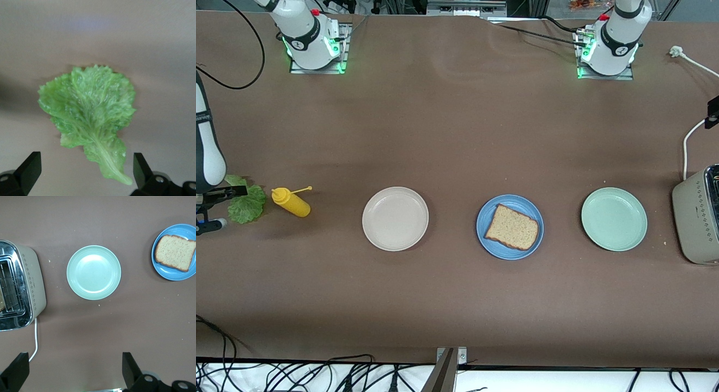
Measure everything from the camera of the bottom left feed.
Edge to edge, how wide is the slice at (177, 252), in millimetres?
Best guess: 136 millimetres.

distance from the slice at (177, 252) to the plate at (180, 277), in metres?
It comes to 0.093 metres.

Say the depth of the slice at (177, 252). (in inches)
Looks like 22.2 inches.

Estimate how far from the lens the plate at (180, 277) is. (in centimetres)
58.9 centimetres.

